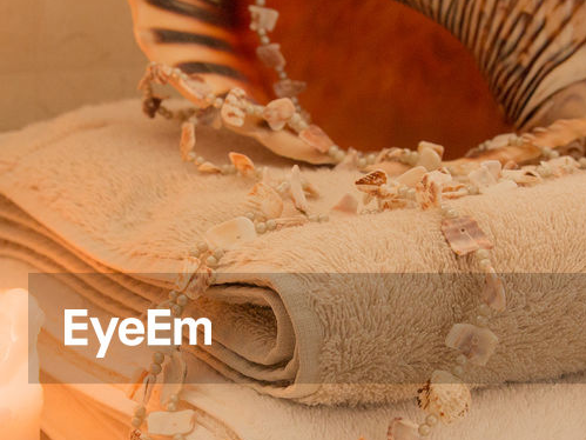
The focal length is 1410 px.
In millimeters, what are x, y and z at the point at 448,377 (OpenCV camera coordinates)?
(62, 63, 563)

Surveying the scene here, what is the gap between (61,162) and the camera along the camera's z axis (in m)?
0.77

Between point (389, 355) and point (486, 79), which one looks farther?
point (486, 79)

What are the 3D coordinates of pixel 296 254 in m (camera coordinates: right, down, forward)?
(0.00, 0.01, 0.55)

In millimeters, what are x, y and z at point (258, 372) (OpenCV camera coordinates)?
(-14, 61, 565)

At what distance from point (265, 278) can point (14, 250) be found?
311 mm

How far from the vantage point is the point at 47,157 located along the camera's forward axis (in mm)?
786

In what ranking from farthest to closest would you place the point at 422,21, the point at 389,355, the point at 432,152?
the point at 422,21, the point at 432,152, the point at 389,355

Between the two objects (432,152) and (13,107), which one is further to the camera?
(13,107)

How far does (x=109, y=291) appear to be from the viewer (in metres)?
0.69

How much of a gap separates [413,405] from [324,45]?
12.2 inches

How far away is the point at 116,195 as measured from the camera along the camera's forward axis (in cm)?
71

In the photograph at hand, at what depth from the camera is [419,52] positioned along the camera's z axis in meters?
0.84

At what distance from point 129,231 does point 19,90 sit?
0.26 metres

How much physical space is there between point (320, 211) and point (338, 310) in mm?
112

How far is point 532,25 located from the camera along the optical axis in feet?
2.45

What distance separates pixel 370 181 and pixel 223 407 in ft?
0.44

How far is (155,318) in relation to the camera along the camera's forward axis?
0.63 meters

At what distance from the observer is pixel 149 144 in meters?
0.78

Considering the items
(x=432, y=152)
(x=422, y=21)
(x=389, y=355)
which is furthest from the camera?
(x=422, y=21)

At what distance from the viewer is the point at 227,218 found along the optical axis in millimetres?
640

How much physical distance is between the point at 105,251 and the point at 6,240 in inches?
6.4
